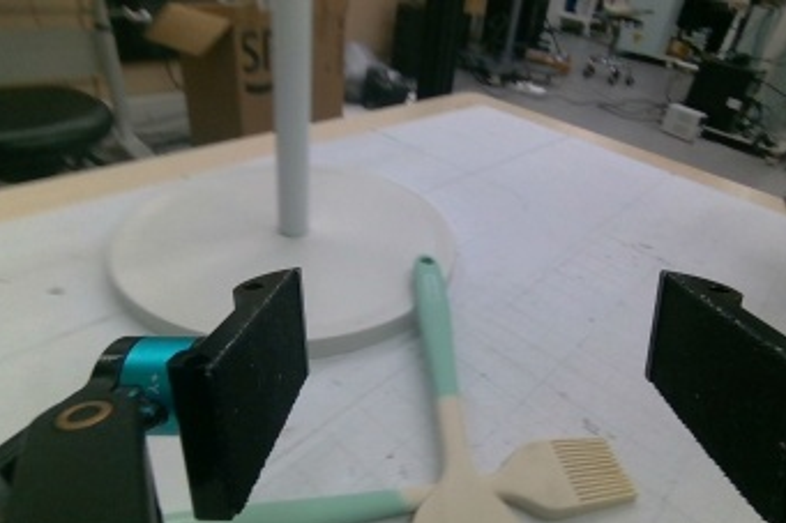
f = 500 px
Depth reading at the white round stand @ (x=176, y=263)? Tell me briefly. Close to 0.278 m.
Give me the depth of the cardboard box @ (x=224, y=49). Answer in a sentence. It's about 1.497 m away.
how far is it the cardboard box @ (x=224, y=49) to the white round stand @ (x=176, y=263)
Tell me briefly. roughly 1.472 m
